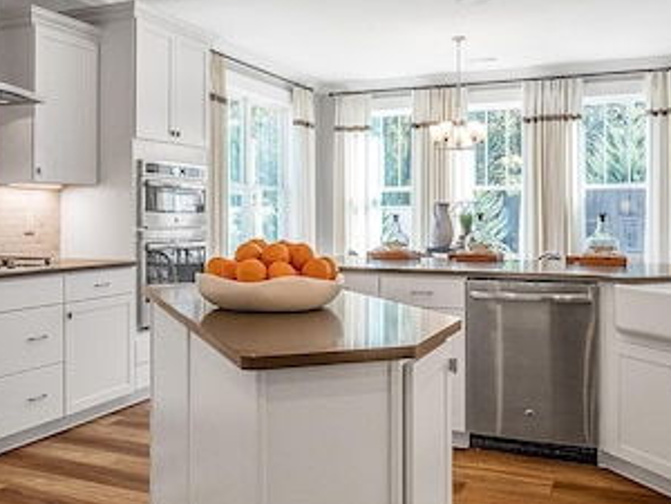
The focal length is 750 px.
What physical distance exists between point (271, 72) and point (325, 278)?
18.6ft

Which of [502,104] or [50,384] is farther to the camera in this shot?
[502,104]

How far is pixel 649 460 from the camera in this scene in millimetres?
3317

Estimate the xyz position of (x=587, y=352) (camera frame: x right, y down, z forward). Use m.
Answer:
(1.20, 0.48, 3.66)

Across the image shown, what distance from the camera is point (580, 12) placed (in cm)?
560

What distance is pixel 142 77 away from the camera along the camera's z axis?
4705 mm

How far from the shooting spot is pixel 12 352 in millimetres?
3745

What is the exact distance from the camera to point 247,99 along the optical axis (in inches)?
281

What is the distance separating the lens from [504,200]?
7.82 m

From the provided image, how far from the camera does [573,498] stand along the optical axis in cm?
323

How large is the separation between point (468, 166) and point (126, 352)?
451 cm

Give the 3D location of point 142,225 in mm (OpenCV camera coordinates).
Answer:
(-1216, -172, 4674)

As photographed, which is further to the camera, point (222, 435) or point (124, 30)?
point (124, 30)

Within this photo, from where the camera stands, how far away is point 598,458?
12.1 ft

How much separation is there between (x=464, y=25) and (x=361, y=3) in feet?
3.46

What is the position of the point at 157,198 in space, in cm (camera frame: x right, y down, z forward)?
(-115, -35, 480)

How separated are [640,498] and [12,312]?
3039mm

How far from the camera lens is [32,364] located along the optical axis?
389 centimetres

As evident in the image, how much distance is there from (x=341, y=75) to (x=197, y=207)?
10.6 feet

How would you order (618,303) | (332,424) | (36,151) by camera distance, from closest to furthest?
(332,424) → (618,303) → (36,151)

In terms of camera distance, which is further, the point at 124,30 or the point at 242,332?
the point at 124,30

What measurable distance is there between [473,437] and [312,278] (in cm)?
227

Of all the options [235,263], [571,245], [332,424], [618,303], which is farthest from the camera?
[571,245]
